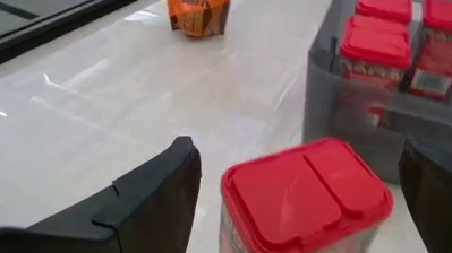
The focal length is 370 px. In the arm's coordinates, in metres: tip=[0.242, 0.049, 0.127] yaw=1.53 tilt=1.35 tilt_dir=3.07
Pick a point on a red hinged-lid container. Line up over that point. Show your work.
Red hinged-lid container: pixel (308, 214)
Spot straight below the gripper: (280, 249)
Gap right in the picture: about 0.011 m
Gap up in the picture: about 0.014 m
Picture right, in the arm's axes = (cos(yaw), sin(yaw)) = (cos(1.53), sin(1.53)) = (0.041, 0.999)
Picture up, in the arm's axes = (-sin(yaw), cos(yaw)) = (-0.999, 0.041)
Move = gap right * picture right + gap up * picture up = 0.011 * (0.041, 0.999) + 0.014 * (-0.999, 0.041) = (-0.014, 0.012) m
Goal = tip + move = (0.242, 0.049) + (-0.014, 0.012) = (0.228, 0.061) m
Distance to move = sqrt((-0.014)^2 + 0.012^2) = 0.018 m
Already lined up (within 0.02 m)? 0.018 < 0.02, so yes
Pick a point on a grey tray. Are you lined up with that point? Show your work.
Grey tray: pixel (397, 116)
Spot straight below the gripper: (280, 249)
Gap right in the picture: about 0.082 m
Gap up in the picture: about 0.112 m
Picture right, in the arm's axes = (cos(yaw), sin(yaw)) = (cos(1.53), sin(1.53)) = (0.041, 0.999)
Picture up, in the arm's axes = (-sin(yaw), cos(yaw)) = (-0.999, 0.041)
Move = gap right * picture right + gap up * picture up = 0.082 * (0.041, 0.999) + 0.112 * (-0.999, 0.041) = (-0.109, 0.087) m
Goal = tip + move = (0.242, 0.049) + (-0.109, 0.087) = (0.133, 0.136) m
Distance to move = sqrt((-0.109)^2 + 0.087^2) = 0.139 m
Lined up (within 0.02 m)? 0.139 >= 0.02, so no
